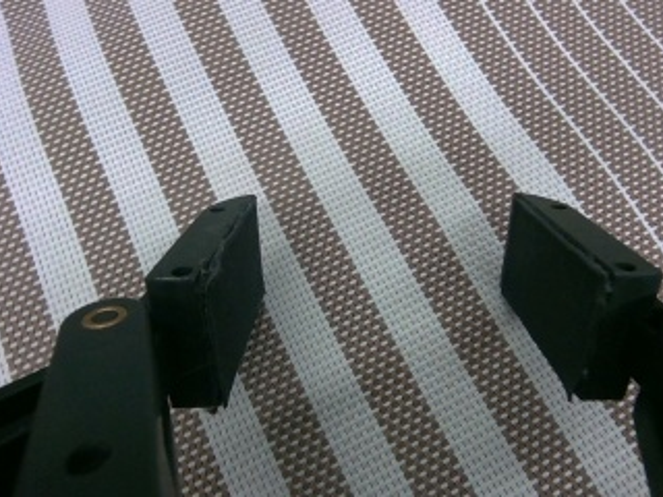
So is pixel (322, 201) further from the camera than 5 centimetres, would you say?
Yep
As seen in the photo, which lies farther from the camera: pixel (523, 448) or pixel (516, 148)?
pixel (516, 148)
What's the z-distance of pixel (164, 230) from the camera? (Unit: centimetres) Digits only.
12.3
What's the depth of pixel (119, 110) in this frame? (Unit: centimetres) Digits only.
13.5
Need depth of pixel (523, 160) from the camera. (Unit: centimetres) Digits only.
12.5
